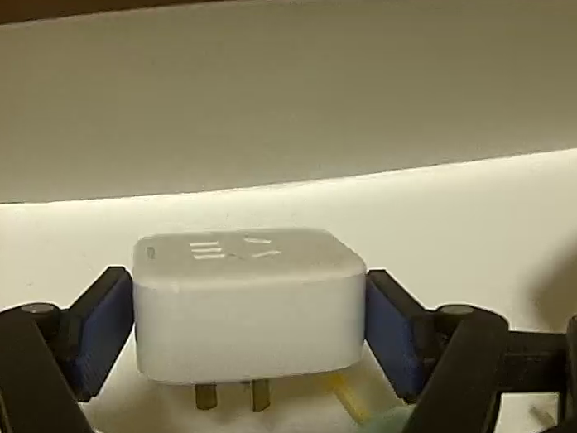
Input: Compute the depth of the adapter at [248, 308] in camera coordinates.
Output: Approximately 13.0 cm.
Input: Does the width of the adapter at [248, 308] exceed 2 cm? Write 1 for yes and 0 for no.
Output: 1
